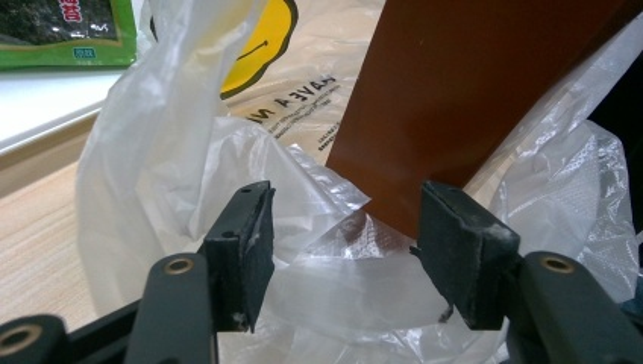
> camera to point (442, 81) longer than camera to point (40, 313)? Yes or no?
no
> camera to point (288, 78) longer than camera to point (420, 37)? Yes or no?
yes
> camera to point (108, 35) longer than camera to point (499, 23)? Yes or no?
yes
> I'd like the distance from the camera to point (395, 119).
approx. 0.109 metres
